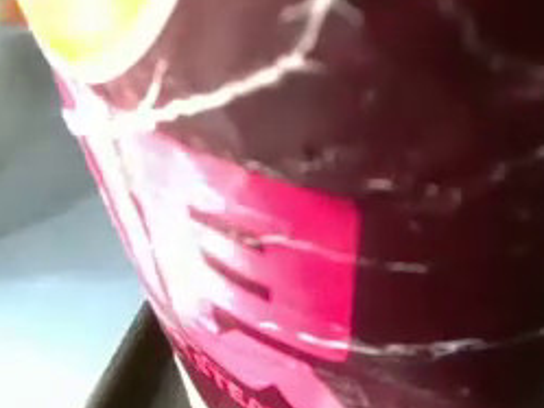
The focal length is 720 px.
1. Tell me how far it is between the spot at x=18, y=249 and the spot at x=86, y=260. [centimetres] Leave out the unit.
2.8
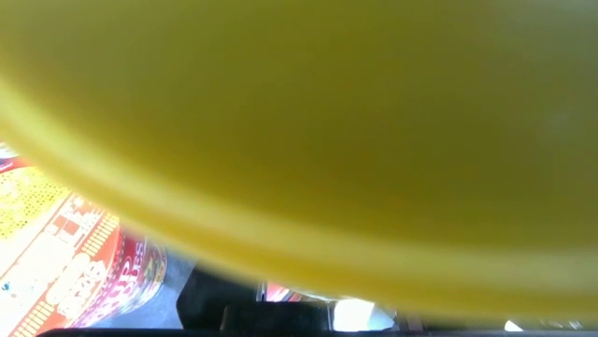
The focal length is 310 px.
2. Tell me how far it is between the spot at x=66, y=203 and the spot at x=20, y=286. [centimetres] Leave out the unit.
3.9
